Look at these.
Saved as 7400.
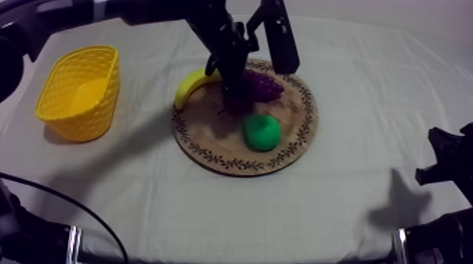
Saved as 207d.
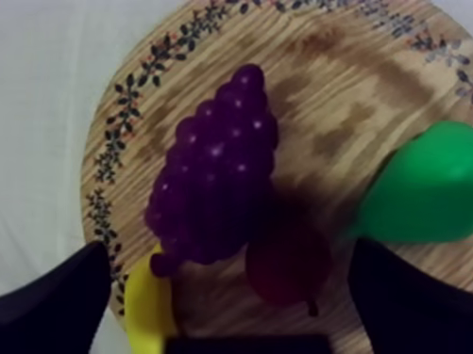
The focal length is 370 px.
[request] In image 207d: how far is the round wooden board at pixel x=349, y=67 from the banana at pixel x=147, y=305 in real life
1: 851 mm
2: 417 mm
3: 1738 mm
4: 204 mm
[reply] 4
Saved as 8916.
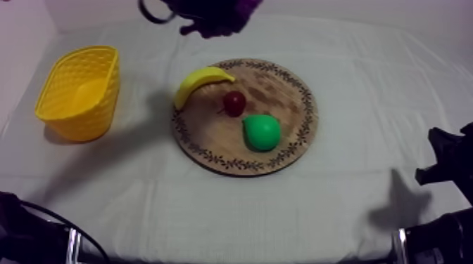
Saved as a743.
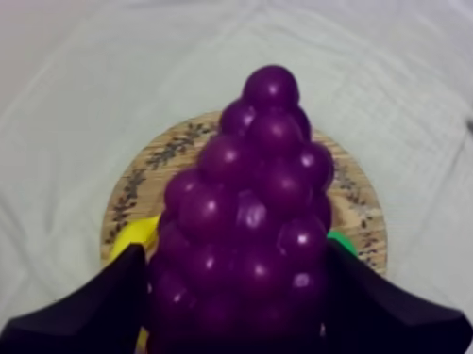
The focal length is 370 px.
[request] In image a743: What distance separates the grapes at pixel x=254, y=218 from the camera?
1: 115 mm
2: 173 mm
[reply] 1
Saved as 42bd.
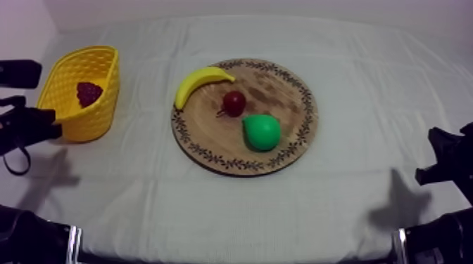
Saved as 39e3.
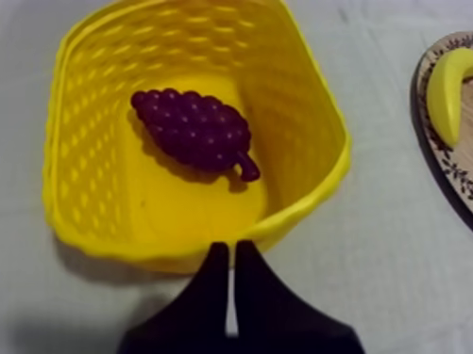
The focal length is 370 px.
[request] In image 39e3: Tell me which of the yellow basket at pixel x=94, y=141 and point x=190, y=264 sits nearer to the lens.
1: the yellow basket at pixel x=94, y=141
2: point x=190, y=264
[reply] 2
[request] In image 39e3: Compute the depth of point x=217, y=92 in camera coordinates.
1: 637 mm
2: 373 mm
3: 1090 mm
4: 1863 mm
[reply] 2
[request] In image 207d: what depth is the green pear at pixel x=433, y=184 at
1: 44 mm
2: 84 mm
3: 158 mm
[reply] 3
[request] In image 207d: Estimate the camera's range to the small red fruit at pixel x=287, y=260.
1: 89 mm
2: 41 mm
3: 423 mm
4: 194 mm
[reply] 4
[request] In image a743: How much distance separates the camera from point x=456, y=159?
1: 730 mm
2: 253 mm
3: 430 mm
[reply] 3
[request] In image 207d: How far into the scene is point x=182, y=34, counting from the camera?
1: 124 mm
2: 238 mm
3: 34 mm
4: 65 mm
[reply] 2
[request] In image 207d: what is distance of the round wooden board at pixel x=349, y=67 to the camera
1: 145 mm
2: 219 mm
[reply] 2
